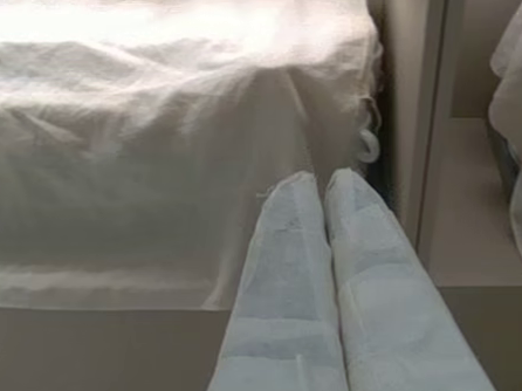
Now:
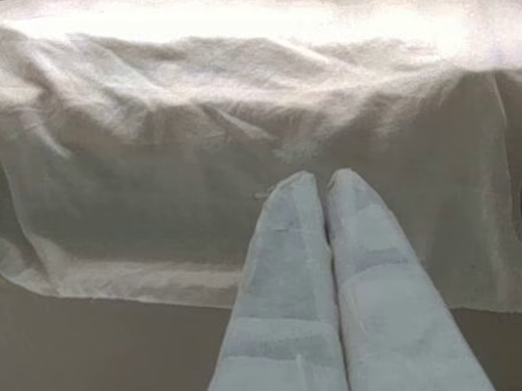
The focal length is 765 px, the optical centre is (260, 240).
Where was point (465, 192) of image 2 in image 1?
[270, 188]
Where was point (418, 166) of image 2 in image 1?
[223, 164]
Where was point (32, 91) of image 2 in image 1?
out of view
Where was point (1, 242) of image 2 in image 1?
out of view
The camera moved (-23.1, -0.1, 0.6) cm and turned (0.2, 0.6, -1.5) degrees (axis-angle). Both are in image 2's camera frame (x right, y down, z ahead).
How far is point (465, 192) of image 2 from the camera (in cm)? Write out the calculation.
Match in image 1: (270, 188)
Lens distortion: small
Without the rotation = (270, 188) rotated by (-0.2, -0.6, 1.5) degrees = (263, 191)
Parallax in x = 263 - 465 = -202 px
Pixels from centre = 263 - 260 = 3 px
Depth = (focal length · move right - pixels from centre · move ahead) / parallax = (765 · (-23.1) - 3 · 0.6) / (-202) = (-17671.5 - 1.8) / (-202) = -17673.3 / (-202) = 87.5 cm
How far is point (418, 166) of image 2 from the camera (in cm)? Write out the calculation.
Match in image 1: (223, 164)
Lens distortion: small
Without the rotation = (223, 164) rotated by (-0.2, -0.6, 1.5) degrees = (217, 166)
Parallax in x = 217 - 418 = -201 px
Pixels from centre = 217 - 260 = -43 px
Depth = (focal length · move right - pixels from centre · move ahead) / parallax = (765 · (-23.1) - (-43) · 0.6) / (-201) = (-17671.5 - (-25.8)) / (-201) = -17645.7 / (-201) = 87.8 cm
